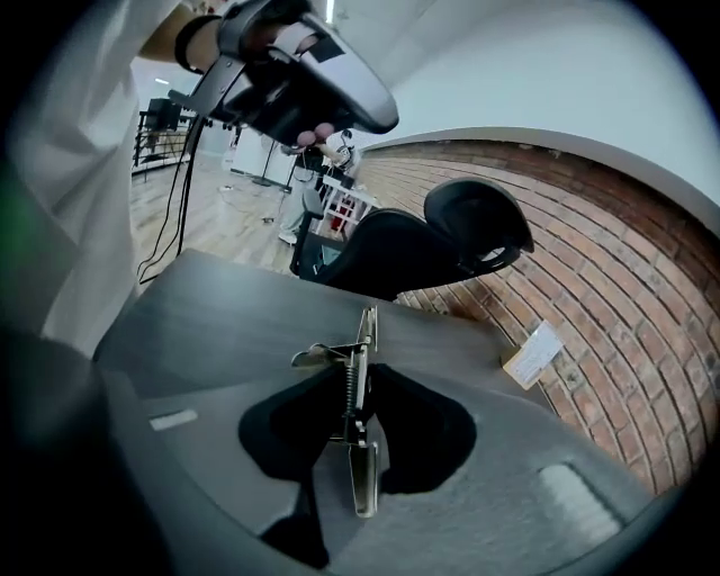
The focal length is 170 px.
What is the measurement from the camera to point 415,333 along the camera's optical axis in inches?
10.10

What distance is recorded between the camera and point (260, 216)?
1807 mm

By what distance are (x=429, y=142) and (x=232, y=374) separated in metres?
1.681

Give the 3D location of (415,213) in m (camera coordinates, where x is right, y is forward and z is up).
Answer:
(0.377, 1.083, 0.480)

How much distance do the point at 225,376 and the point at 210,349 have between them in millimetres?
28

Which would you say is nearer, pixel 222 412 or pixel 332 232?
pixel 222 412

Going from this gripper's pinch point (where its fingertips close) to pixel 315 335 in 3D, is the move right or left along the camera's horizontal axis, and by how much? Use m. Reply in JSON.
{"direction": "left", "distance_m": 0.041}

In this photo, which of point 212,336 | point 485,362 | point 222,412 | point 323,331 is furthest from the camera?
point 485,362

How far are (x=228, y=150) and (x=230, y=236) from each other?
9.933 ft

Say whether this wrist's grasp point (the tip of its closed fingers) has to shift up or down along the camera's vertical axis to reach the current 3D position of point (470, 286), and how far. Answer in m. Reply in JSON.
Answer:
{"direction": "up", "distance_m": 0.040}

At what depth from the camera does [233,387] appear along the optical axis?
9.9cm

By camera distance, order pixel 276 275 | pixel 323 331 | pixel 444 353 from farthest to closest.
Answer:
pixel 444 353 > pixel 276 275 > pixel 323 331

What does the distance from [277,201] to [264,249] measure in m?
1.457

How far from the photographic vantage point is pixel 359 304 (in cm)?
24.9

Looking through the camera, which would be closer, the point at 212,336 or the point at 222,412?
the point at 222,412

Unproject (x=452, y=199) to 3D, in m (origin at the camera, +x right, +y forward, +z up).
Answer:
(0.180, 0.288, 0.163)

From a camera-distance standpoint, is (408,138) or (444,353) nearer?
(444,353)

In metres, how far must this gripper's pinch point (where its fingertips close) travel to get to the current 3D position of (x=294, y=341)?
0.078

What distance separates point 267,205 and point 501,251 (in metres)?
2.666

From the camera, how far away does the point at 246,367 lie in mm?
116

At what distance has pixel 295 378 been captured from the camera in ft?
0.422

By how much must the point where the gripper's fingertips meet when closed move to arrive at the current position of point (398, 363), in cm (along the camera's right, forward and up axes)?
(5.4, 8.7, -4.6)

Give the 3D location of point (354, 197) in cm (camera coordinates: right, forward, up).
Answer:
(-5.5, 155.3, 83.8)

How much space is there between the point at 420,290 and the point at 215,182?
127.55 inches

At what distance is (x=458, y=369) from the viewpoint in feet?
0.757

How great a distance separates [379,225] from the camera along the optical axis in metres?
0.312

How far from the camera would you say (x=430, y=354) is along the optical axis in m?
0.232
